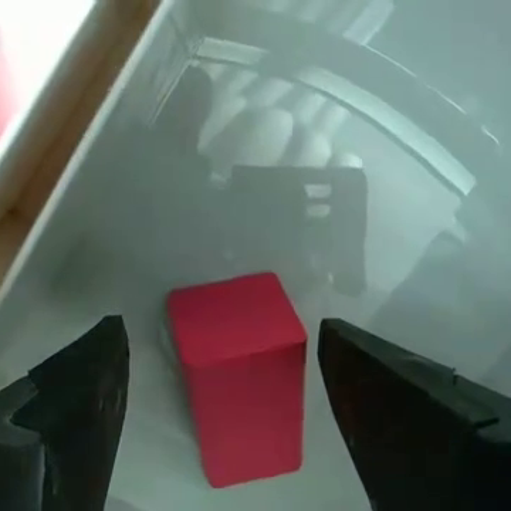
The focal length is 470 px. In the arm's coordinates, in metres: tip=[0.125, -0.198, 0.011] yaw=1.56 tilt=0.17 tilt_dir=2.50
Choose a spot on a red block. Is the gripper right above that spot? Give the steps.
Red block: pixel (237, 371)
Where the gripper would land: (228, 330)
Error right in the picture: about 0.002 m
Error up in the picture: about -0.009 m
Picture right, in the arm's axes = (cos(yaw), sin(yaw)) = (cos(1.56), sin(1.56)) = (0.011, 1.000)
Picture up, in the arm's axes = (-sin(yaw), cos(yaw)) = (-1.000, 0.011)
Move = error right * picture right + error up * picture up = 0.002 * (0.011, 1.000) + (-0.009) * (-1.000, 0.011) = (0.009, 0.002) m
New position = tip + move = (0.125, -0.198) + (0.009, 0.002) = (0.134, -0.196) m
Distance to move = sqrt(0.009^2 + 0.002^2) = 0.009 m
Lined up (within 0.02 m)? 0.009 < 0.02, so yes
